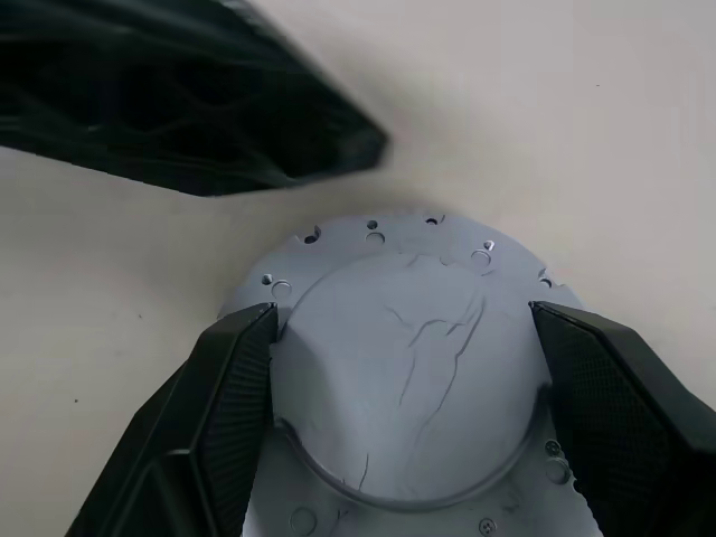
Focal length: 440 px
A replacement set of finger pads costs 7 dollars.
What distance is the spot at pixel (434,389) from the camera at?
86 millimetres
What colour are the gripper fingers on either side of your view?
The gripper fingers are black.
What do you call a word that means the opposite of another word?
A word that means the opposite of another is called an antonym.
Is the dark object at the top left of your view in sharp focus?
No, the dark object at the top left looks blurry.
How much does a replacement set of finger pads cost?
7 dollars
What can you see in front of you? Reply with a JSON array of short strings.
["grey metal object with a raised round centre", "two black gripper fingers", "blurry dark object", "pale surface"]
